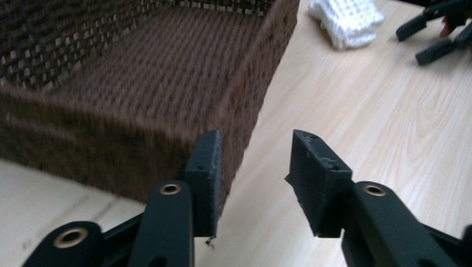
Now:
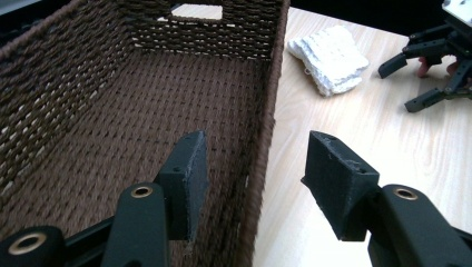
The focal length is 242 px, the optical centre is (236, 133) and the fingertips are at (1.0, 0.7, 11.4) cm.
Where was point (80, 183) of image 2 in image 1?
[107, 90]
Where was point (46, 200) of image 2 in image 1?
[78, 101]
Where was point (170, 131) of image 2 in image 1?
[189, 62]
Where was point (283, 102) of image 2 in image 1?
[296, 51]
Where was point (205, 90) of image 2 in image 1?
[225, 35]
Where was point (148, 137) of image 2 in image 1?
[170, 64]
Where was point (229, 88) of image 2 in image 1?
[248, 35]
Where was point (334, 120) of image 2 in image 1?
[344, 69]
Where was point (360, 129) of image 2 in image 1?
[368, 77]
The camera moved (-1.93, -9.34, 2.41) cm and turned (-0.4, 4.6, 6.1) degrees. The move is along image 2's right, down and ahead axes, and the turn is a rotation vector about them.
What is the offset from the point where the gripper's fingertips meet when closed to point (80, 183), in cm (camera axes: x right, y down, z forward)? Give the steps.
Match in image 1: (107, 90)
Lens distortion: small
Without the rotation = (107, 90) rotated by (0.4, -4.6, -6.1) degrees = (77, 102)
Disparity in y = 102 − 183 = -81 px
Pixels from centre = 102 − 133 = -31 px
Depth = (focal length × move down − pixels from centre × move ahead) ÷ disparity = (242 × (-9.34) − (-31) × 2.41) ÷ (-81) = (-2260.28 − (-74.71)) ÷ (-81) = -2185.57 ÷ (-81) = 27.0 cm
Right of the camera = (x − centre x) × depth ÷ focal length = (80 − 236) × 27.0 ÷ 242 = -17.4 cm
Down from the camera = (y − centre y) × depth ÷ focal length = (183 − 133) × 27.0 ÷ 242 = 5.6 cm
From the fingertips = (right, down, depth) − fingertips = (-17.4, 5.6, 27.0) − (1.0, 0.7, 11.4) = (-18.4, 4.9, 15.6) cm
If I closed now, would that point be between the fingertips? no
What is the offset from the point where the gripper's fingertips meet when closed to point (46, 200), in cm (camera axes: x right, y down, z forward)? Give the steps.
Match in image 1: (78, 101)
Lens distortion: small
Without the rotation = (78, 101) rotated by (0.4, -4.6, -6.1) degrees = (46, 116)
Disparity in y = 116 − 200 = -84 px
Pixels from centre = 116 − 133 = -17 px
Depth = (focal length × move down − pixels from centre × move ahead) ÷ disparity = (242 × (-9.34) − (-17) × 2.41) ÷ (-84) = (-2260.28 − (-40.97)) ÷ (-84) = -2219.31 ÷ (-84) = 26.4 cm
Right of the camera ≈ -20.9 cm
Down from the camera ≈ 7.4 cm
From the fingertips = (right, down, depth) − fingertips = (-20.9, 7.4, 26.4) − (1.0, 0.7, 11.4) = (-21.9, 6.7, 15.0) cm
If I closed now, would that point be between the fingertips? no
